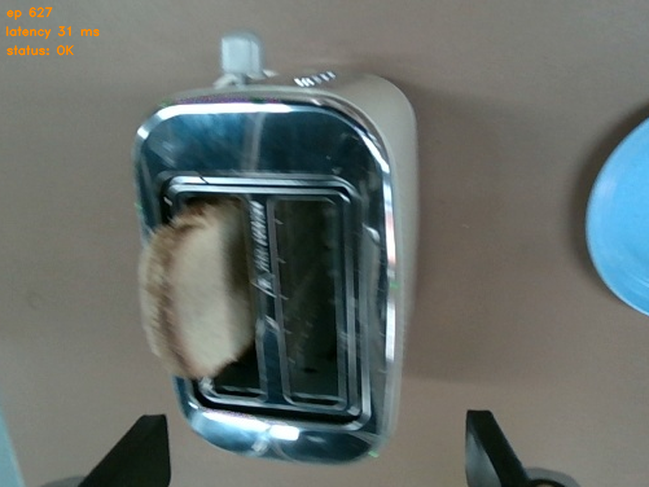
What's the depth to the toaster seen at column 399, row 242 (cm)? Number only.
28
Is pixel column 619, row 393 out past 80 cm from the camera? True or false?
false
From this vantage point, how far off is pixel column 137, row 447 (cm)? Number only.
13
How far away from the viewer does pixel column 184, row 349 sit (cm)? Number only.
28
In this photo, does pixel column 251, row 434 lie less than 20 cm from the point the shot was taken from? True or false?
false
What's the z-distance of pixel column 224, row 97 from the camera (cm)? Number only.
26
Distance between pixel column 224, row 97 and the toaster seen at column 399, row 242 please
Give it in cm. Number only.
12
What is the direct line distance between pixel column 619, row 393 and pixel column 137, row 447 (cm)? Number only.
48
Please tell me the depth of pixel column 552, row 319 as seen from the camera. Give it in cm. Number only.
46
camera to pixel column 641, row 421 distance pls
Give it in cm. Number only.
48
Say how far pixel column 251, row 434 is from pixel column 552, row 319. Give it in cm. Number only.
29
